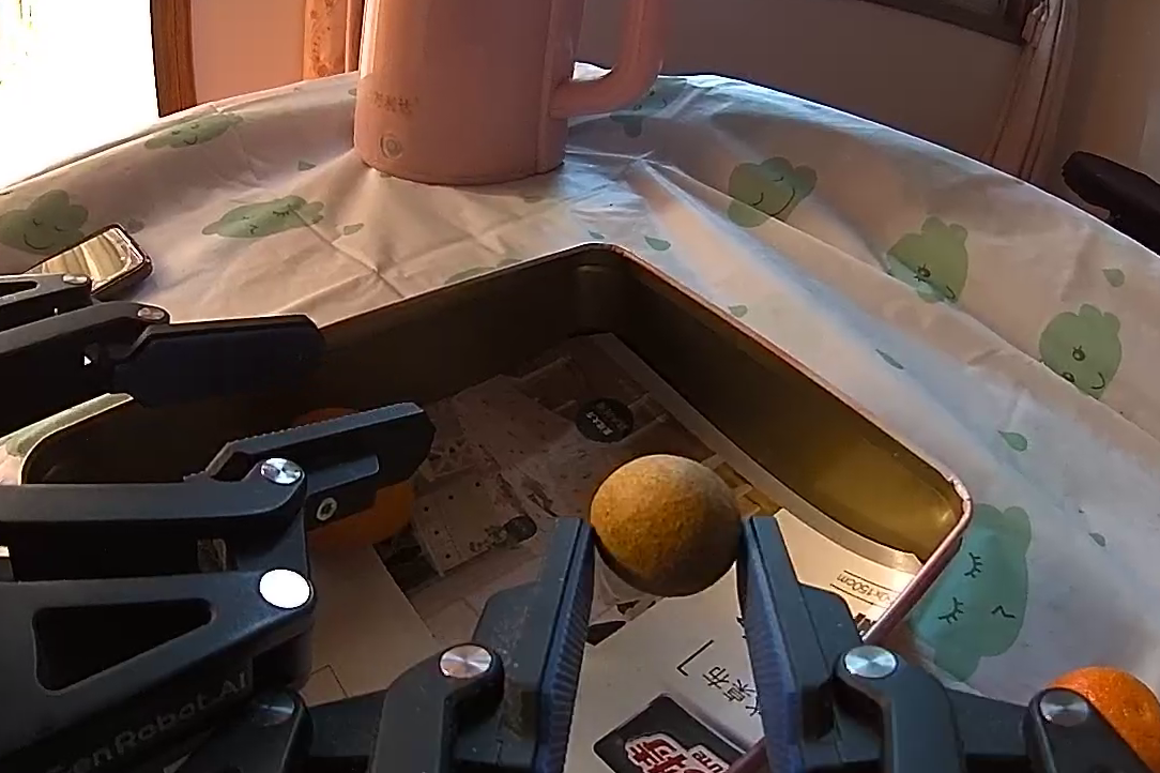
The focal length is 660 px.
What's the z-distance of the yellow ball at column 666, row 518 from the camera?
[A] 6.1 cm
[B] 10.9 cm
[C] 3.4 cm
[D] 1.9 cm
[B]
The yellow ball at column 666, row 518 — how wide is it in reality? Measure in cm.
2.6 cm
